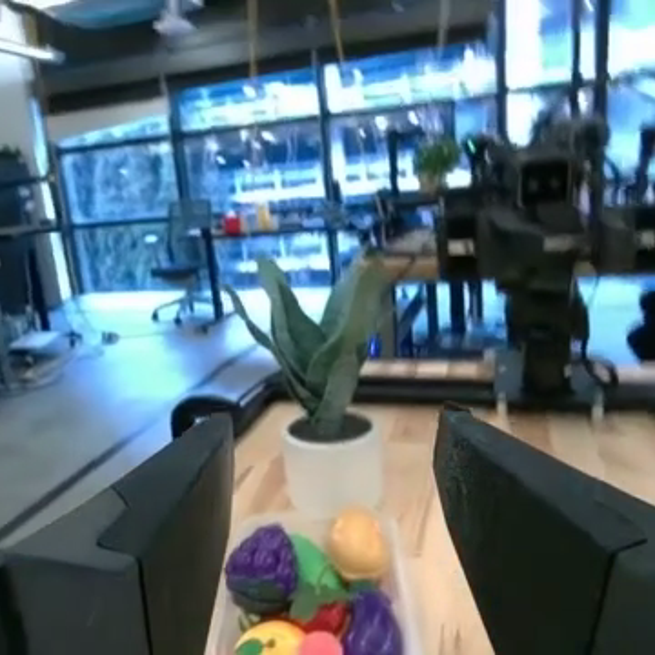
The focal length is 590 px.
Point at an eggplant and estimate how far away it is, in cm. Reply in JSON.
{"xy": [372, 601], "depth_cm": 35.4}
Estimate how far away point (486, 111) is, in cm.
386.2
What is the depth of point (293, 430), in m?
0.57
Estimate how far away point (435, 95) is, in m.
3.96
